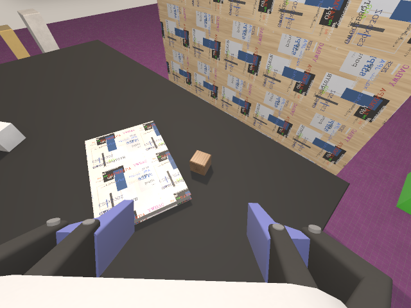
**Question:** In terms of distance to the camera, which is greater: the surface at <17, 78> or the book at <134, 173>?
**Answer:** The surface at <17, 78> is deeper.

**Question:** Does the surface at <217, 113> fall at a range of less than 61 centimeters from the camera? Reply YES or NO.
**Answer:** YES

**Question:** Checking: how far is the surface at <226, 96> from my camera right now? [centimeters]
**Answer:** Roughly 92.5 centimeters from the viewpoint.

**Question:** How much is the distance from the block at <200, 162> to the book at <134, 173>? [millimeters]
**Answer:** I get 119 millimeters.

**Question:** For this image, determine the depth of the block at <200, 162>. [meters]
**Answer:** 0.329 meters.

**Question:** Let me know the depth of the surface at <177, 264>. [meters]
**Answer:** Looks like 0.251 meters.

